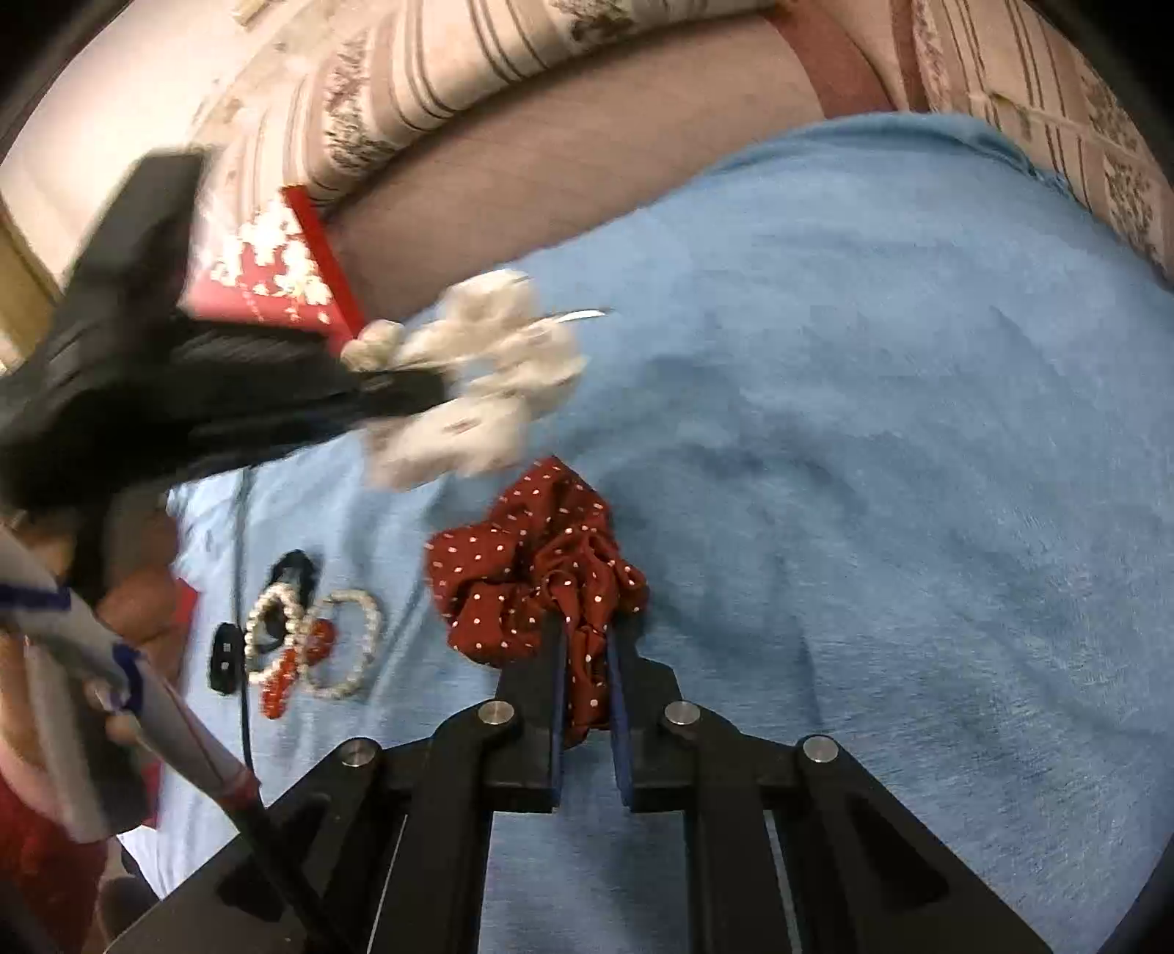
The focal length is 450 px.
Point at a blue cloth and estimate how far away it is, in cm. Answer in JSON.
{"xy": [870, 419], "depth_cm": 13.1}
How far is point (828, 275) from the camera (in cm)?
17.7
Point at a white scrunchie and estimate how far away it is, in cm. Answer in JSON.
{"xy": [491, 323], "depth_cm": 16.6}
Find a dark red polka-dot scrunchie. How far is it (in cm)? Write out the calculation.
Position in the image: (544, 551)
Endpoints: (476, 661), (622, 557)
Size in the image = sqrt((622 - 476)**2 + (661 - 557)**2) = 179 px
Physical size ~ 5.0 cm
Distance = focal length * physical size / size in the image = 450 * 5.0 / 179 = 12.6 cm
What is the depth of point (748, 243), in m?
0.223
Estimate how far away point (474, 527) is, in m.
0.141
